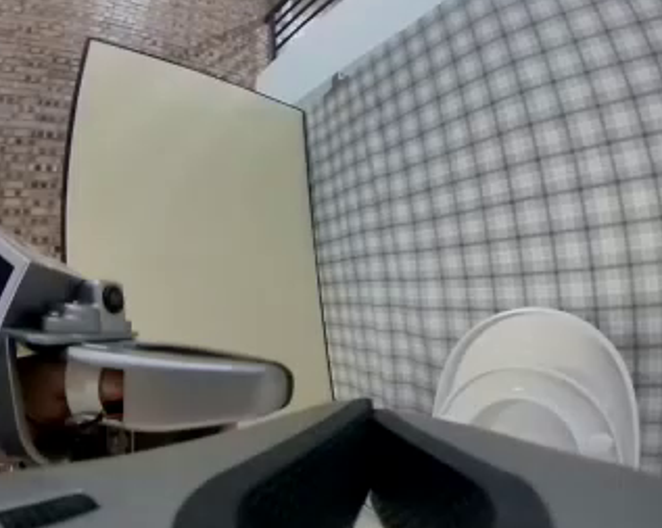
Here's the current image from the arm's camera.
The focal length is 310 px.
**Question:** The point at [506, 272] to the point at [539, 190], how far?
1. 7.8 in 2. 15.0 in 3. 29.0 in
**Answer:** 1

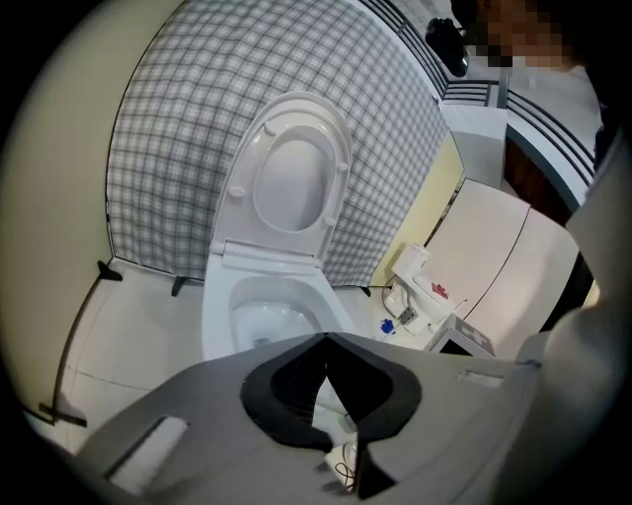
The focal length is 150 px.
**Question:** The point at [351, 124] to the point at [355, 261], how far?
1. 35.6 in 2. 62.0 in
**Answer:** 1

